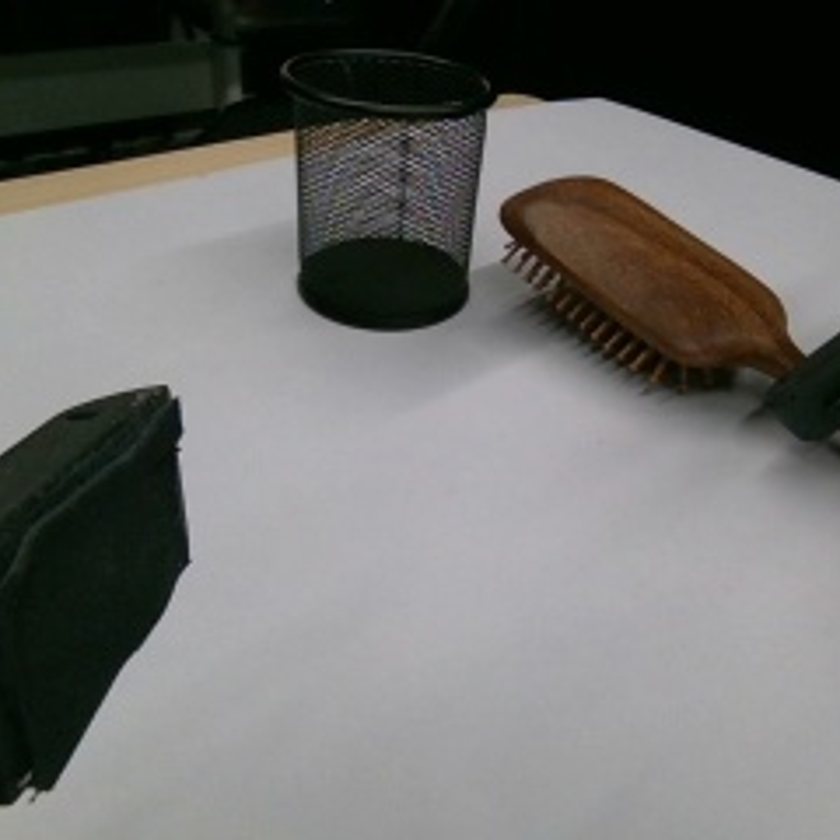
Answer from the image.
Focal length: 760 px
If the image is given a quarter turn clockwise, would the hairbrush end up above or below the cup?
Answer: Below.
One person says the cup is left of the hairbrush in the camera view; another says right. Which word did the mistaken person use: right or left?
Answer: Right.
